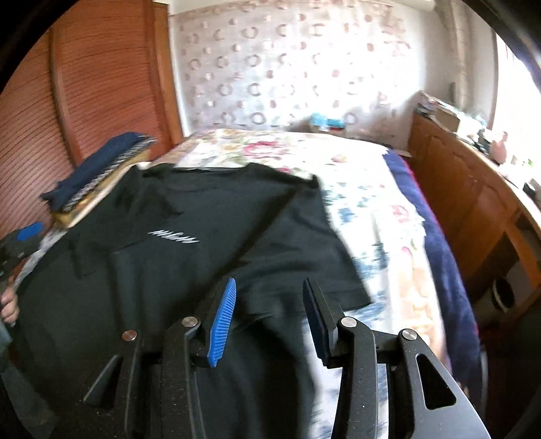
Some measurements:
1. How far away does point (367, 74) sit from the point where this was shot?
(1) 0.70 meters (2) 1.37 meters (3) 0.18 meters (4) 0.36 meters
(2)
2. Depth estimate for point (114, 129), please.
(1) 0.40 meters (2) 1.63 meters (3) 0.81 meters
(3)
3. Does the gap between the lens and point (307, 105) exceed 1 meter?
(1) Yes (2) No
(1)
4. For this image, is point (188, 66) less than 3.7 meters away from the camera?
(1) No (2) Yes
(2)
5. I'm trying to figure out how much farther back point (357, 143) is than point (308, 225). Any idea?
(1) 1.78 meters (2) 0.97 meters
(2)
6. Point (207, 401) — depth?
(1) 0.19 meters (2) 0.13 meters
(2)
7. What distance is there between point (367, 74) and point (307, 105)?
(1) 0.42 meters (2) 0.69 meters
(2)
